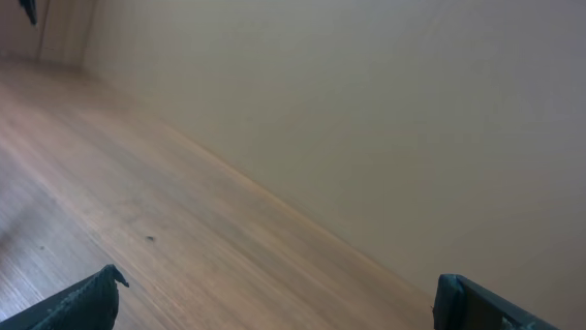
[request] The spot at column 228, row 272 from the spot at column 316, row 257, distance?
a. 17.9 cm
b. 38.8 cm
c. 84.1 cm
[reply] a
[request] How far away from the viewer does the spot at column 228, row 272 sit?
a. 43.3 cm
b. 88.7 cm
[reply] a
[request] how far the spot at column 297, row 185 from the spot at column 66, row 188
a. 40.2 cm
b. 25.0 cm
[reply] a
